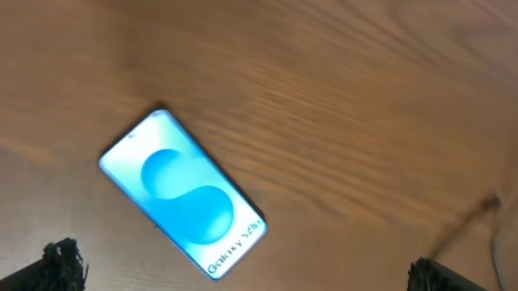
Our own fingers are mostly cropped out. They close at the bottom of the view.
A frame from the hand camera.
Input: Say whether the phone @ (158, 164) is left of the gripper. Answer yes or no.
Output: Yes
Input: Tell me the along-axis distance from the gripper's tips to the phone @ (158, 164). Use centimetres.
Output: Around 21.2 cm
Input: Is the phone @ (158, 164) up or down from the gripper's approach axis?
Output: Down
